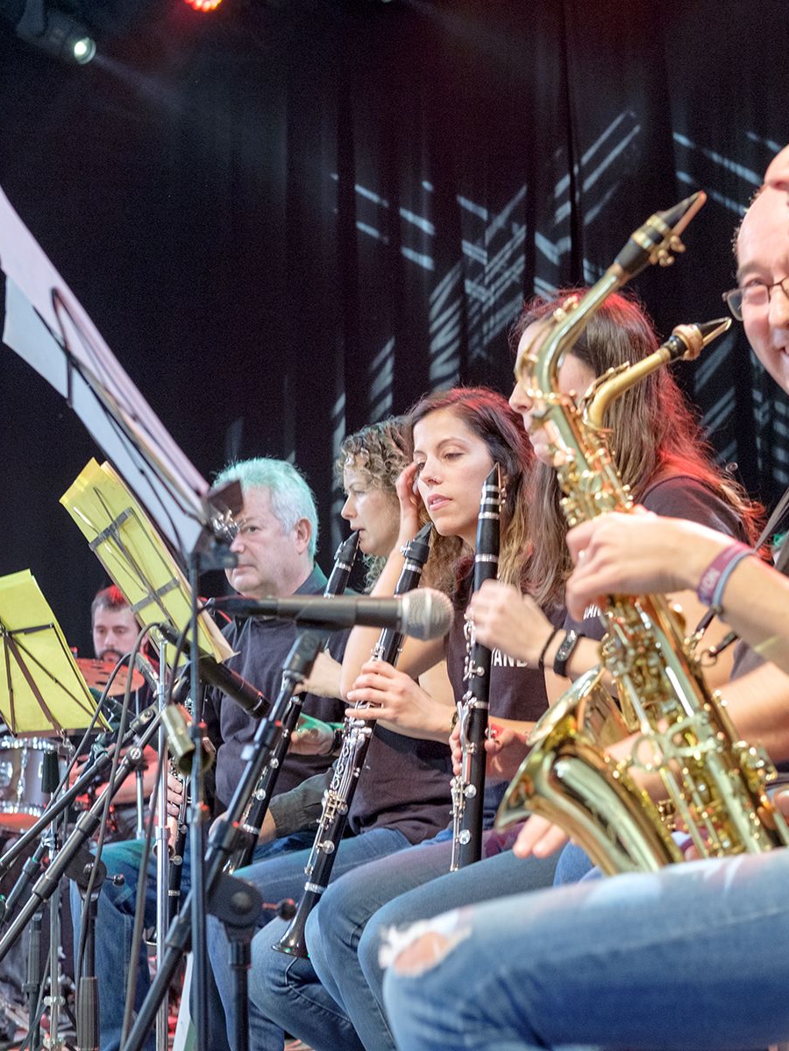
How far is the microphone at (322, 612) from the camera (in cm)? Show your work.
Opposite edges: (208, 607), (451, 607)
Physical span parallel to the image plane ≈ 31.0 cm
Span in the image = 451 − 208 = 243 px
Focal length ≈ 1450 px
Depth = focal length × physical span / span in the image = 1450 × 31.0 / 243 = 185.0 cm
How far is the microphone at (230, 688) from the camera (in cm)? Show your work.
Opposite edges: (198, 661), (267, 711)
Physical span parallel to the image plane ≈ 12.1 cm
Span in the image = √((267 − 198)² + (711 − 661)²) = 85 px
Depth = focal length × physical span / span in the image = 1450 × 12.1 / 85 = 206.4 cm
